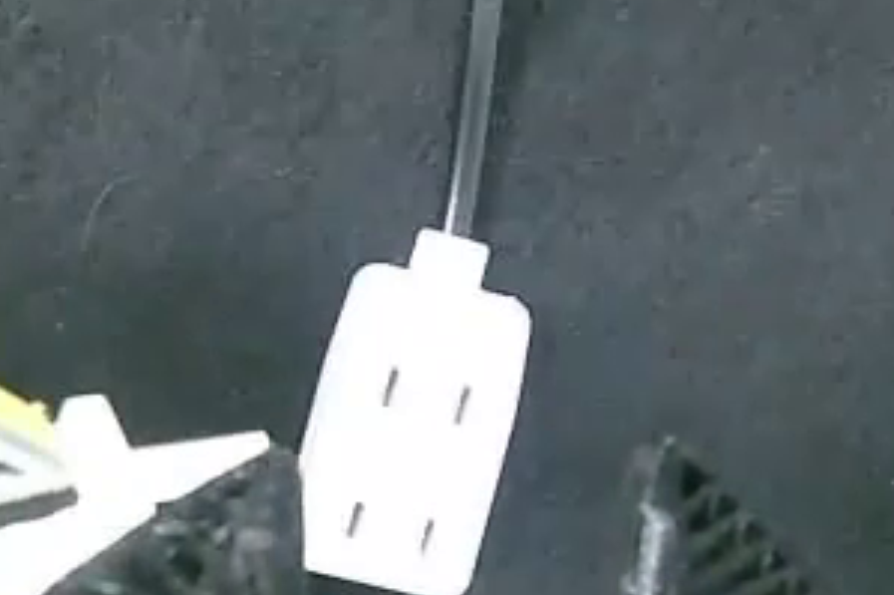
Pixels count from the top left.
What width must the gripper clear to close on the white plug at (417, 402) in centimeters? Number only.
3.2
Before I go further, how long is the white plug at (417, 402) in centimeters? Number only.
5.7
